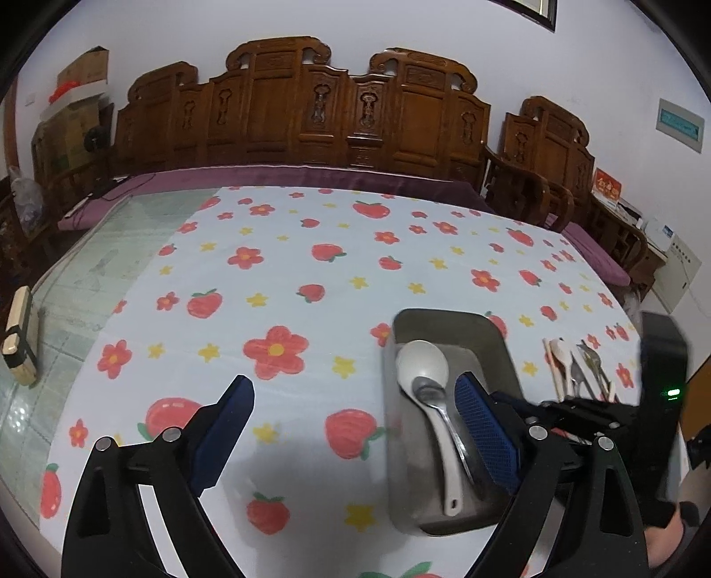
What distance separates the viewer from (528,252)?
53.1 centimetres

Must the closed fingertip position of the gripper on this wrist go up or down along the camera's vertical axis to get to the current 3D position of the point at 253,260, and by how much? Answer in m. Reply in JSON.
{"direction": "up", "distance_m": 0.097}

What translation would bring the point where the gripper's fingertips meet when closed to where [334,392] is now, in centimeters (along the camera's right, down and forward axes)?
(-1.9, 5.2, 12.3)

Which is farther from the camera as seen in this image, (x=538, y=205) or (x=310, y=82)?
(x=310, y=82)

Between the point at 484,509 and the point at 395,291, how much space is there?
0.29 meters

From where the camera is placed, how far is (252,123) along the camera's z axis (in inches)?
40.55

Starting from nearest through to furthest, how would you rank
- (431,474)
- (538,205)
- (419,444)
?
(431,474) → (419,444) → (538,205)

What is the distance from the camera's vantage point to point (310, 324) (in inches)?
12.30

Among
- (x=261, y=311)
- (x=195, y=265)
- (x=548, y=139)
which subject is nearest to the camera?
(x=261, y=311)

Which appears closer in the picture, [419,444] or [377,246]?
[419,444]

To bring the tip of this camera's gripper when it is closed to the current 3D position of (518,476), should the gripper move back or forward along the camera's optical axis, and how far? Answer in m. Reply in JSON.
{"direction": "back", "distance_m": 0.075}

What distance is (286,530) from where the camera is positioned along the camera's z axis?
0.503 feet

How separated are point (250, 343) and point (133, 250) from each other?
0.35 metres

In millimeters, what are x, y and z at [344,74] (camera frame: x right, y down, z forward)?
(-50, -1046, 927)

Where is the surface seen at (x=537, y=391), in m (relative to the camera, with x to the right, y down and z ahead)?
(0.225, 0.109, 0.269)

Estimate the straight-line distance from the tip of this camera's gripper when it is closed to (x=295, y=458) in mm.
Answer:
131

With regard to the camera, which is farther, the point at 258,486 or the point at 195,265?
the point at 195,265

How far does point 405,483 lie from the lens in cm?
14.9

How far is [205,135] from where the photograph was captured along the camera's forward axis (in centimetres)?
103.1

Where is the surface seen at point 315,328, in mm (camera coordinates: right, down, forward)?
(-45, 30, 310)

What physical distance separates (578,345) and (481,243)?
285mm

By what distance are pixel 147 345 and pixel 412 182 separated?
3.610 feet

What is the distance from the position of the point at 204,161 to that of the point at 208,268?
1.13 metres

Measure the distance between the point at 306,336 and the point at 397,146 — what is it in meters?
1.13

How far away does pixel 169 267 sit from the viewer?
360mm

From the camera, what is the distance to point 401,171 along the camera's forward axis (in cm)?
116.1

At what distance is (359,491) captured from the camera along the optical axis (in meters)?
0.19
